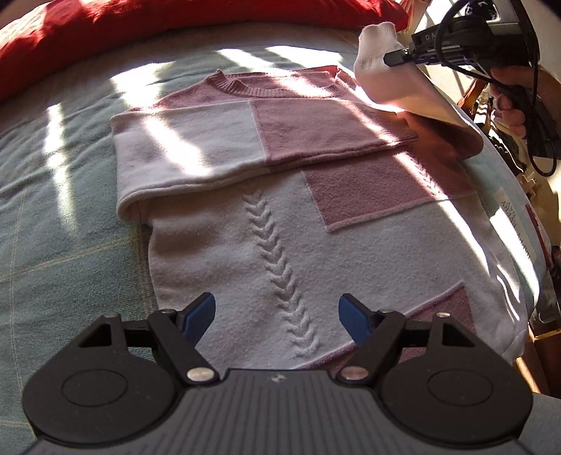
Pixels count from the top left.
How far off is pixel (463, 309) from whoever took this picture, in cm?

22.4cm.

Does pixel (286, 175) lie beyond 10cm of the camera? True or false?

True.

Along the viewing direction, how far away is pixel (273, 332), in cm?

18.5cm.

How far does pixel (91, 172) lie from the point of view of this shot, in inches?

8.9in.

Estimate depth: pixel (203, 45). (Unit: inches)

15.0in.

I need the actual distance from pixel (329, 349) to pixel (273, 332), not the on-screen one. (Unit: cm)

4.5cm.

